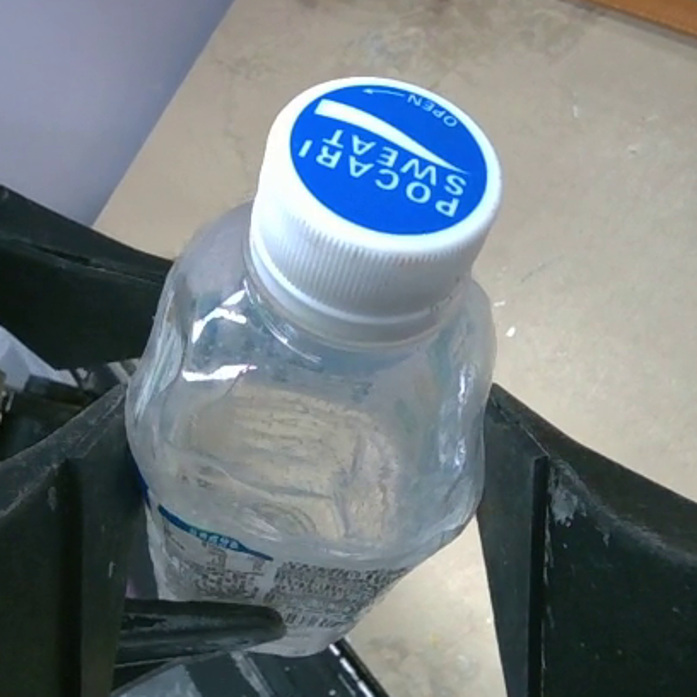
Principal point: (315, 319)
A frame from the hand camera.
> how far is the blue label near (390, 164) from the camera along each axis (x forward, y left, z up)? give three numbers in centimetres.
(9.0, -0.9, 1.9)
